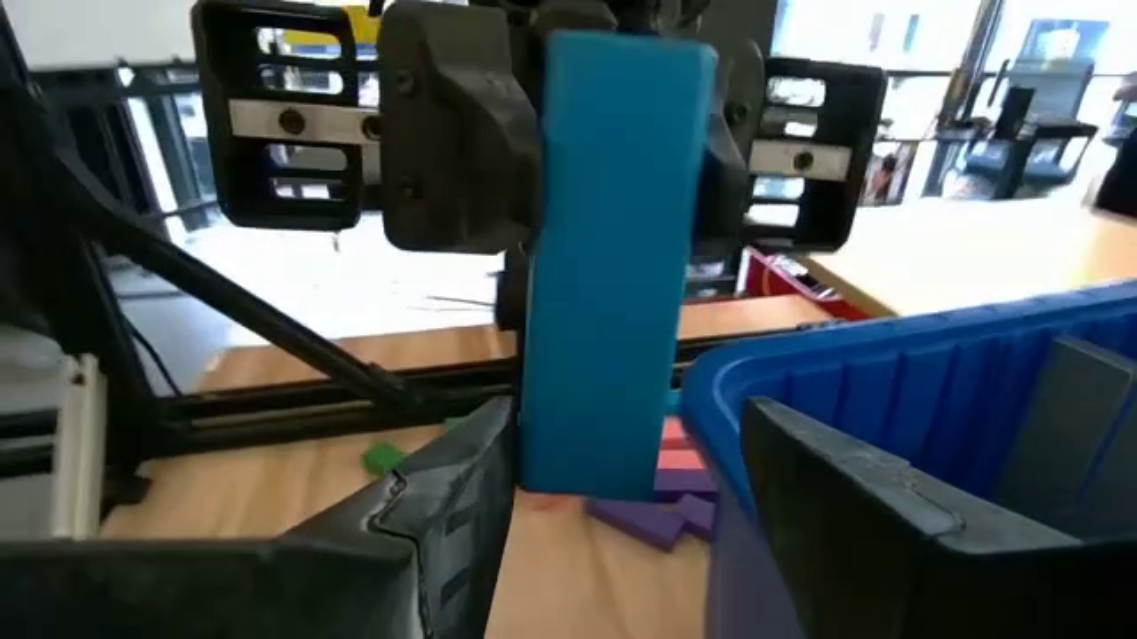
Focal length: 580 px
If the gripper ignored the item closer to the image's bottom edge, which of the purple block located at (649,522) or the blue block located at (629,86) would it pick?
=> the blue block
If a banner gradually covered the image from the bottom up, which of the blue block located at (629,86) or the purple block located at (649,522) would be hidden first?
=> the purple block
